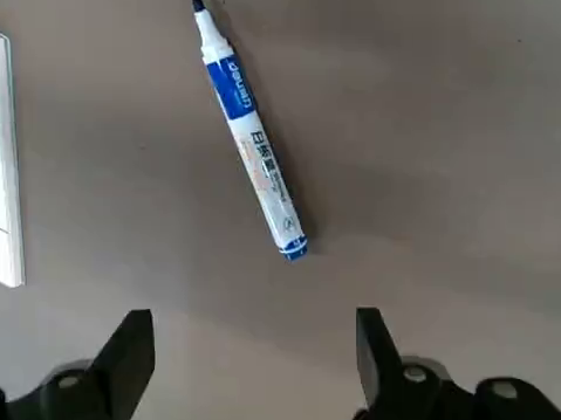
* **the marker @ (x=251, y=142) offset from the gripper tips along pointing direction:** 6.4 cm
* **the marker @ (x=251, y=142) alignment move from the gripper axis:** left: 0.6 cm and up: 5.7 cm
